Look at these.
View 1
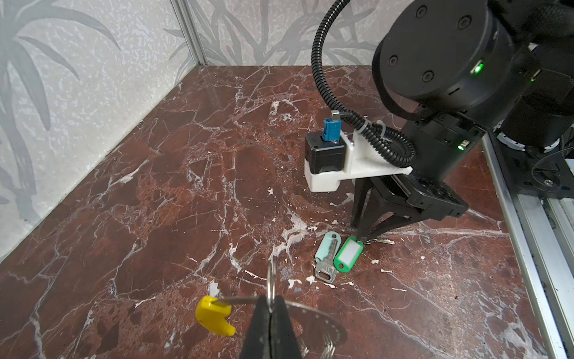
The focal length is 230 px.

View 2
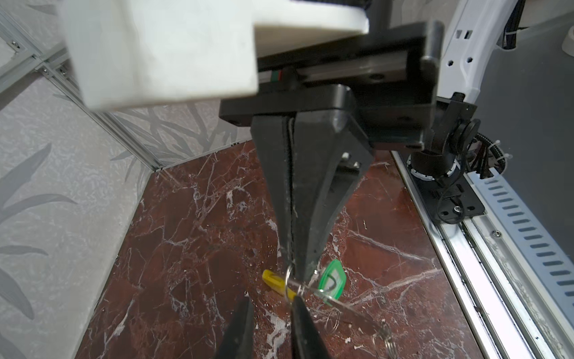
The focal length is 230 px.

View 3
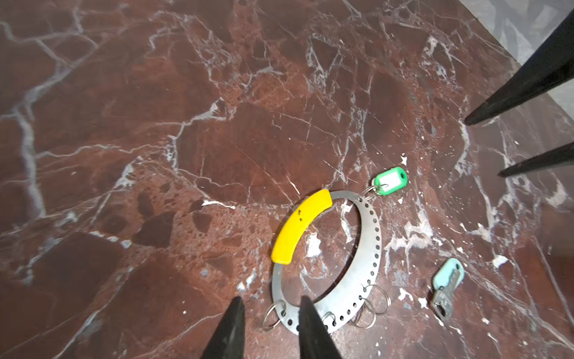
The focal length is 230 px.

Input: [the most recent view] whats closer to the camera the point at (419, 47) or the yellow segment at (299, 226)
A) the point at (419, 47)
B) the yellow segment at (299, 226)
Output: B
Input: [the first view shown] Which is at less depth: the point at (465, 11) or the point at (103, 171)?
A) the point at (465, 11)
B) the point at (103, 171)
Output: A
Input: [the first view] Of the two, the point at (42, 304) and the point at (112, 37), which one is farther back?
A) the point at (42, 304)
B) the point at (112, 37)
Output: B
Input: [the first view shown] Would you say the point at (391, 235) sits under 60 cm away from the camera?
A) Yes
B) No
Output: A
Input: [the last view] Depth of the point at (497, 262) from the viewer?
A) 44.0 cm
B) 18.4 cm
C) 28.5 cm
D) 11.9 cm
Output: C
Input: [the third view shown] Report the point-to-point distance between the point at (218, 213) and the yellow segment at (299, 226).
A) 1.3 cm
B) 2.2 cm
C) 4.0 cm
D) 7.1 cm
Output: D
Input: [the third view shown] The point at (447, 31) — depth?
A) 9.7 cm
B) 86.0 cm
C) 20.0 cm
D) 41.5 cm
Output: D
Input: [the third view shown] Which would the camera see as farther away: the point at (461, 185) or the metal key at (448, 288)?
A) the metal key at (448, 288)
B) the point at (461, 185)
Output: B
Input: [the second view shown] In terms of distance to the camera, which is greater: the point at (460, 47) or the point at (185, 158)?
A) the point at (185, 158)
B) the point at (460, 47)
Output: A
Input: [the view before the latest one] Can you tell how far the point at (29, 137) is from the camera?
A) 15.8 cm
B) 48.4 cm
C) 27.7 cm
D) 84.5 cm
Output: B
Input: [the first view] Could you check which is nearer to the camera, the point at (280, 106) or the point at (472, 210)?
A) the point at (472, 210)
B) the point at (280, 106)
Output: A
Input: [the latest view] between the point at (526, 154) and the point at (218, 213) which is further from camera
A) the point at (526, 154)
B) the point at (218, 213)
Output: A
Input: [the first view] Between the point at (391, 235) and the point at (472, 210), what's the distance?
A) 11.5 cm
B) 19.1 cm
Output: A
